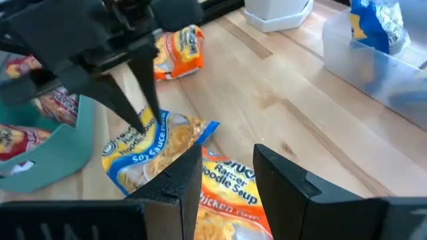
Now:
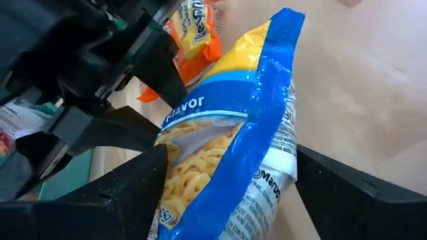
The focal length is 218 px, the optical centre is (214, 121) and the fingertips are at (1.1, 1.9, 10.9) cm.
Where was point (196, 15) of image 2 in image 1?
[192, 41]
